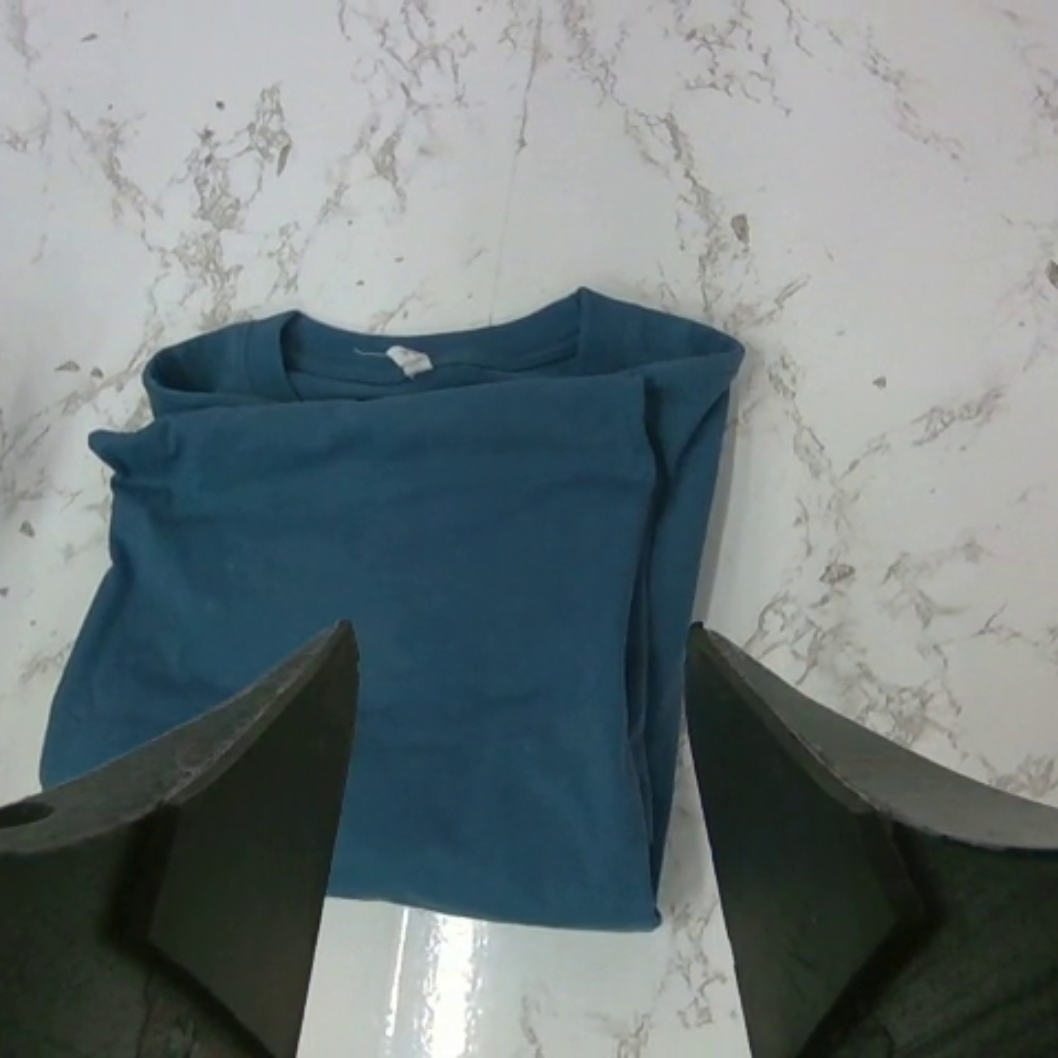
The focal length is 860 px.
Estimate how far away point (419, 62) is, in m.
0.46
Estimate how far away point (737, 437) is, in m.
0.36
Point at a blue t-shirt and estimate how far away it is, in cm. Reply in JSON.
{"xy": [492, 494], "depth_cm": 36.2}
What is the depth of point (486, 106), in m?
0.44
